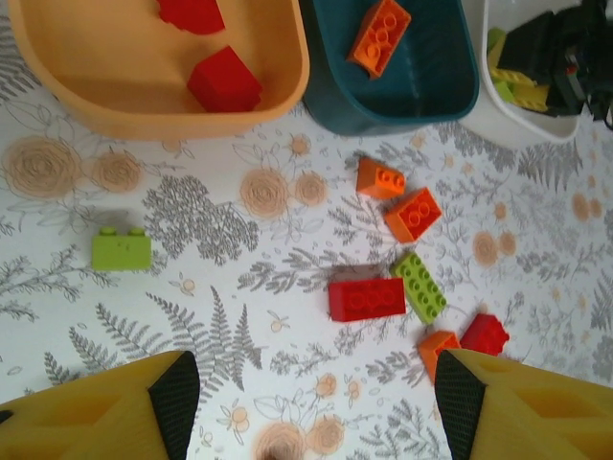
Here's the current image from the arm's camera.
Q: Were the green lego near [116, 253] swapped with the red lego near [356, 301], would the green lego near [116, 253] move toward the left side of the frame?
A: no
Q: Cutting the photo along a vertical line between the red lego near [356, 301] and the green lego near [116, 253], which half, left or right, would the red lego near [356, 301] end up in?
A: right
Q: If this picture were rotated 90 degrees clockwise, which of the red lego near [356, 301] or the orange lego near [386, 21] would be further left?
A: the red lego
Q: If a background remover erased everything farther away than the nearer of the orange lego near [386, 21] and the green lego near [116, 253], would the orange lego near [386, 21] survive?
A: no
